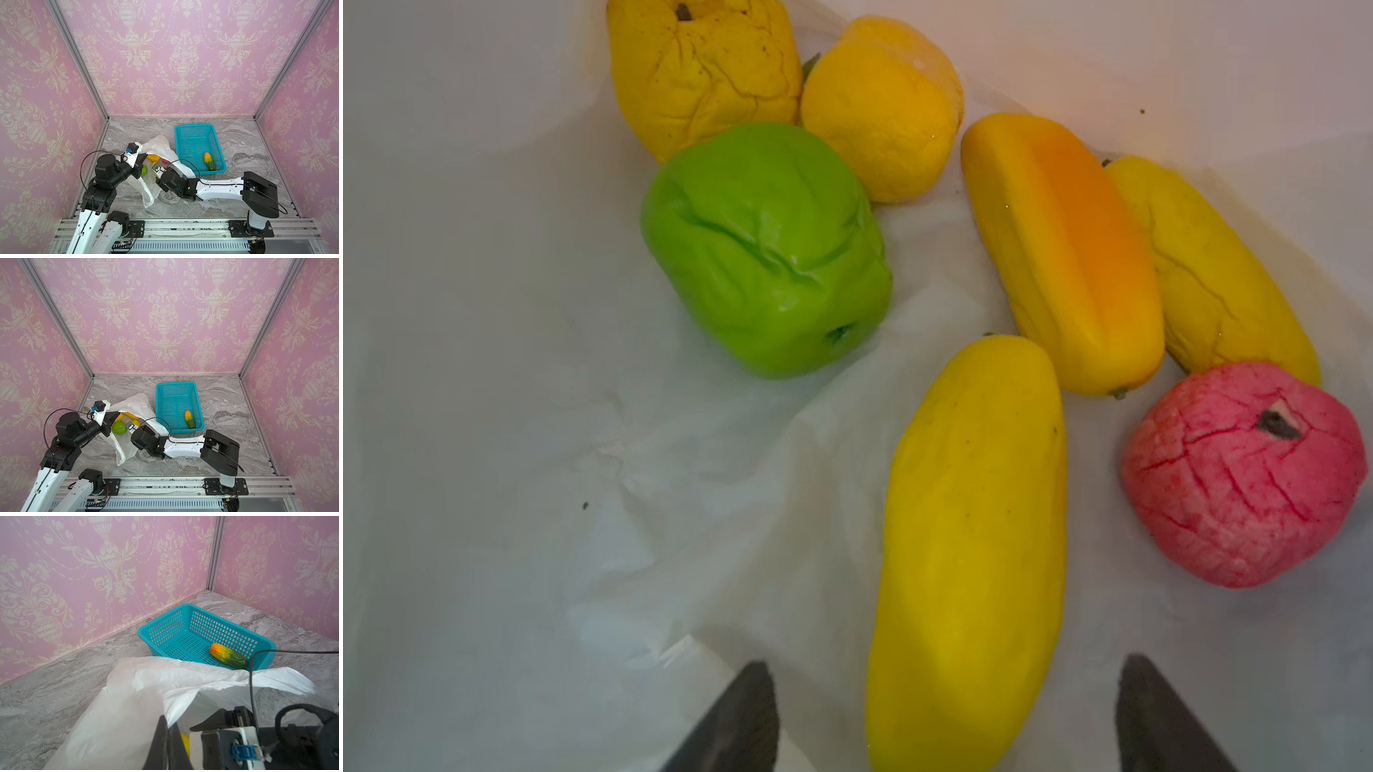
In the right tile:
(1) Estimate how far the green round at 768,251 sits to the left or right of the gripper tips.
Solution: 4.9 cm to the left
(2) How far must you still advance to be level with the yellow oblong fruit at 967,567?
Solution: 5.3 cm
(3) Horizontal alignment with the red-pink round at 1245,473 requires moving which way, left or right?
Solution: right
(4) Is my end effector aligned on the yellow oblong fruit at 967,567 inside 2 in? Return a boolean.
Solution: true
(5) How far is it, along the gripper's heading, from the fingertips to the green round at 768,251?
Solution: 11.0 cm
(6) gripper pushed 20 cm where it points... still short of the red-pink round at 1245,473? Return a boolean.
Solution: false
